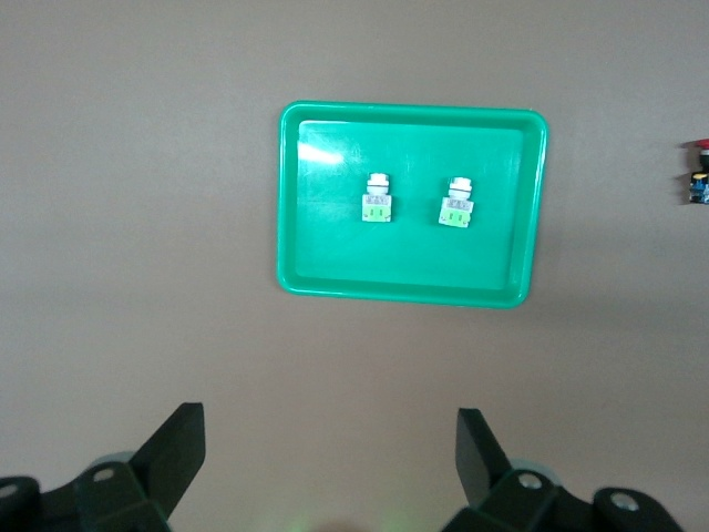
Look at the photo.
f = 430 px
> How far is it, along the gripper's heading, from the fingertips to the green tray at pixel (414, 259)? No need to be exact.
17 inches
